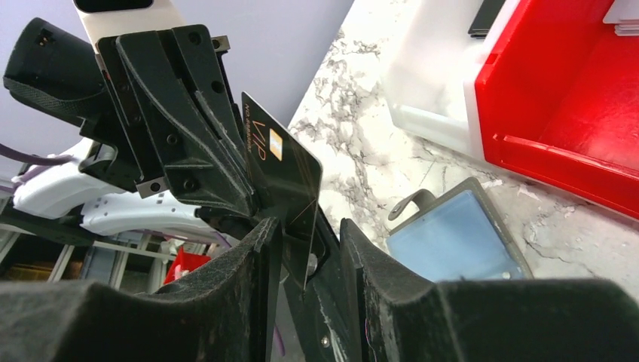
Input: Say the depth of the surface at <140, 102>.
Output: 18.8cm
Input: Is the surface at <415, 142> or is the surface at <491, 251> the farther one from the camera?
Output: the surface at <415, 142>
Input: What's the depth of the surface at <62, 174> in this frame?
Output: 35.9cm
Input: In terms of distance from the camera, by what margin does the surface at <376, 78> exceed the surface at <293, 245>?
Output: 31.0cm
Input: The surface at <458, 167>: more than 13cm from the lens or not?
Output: yep
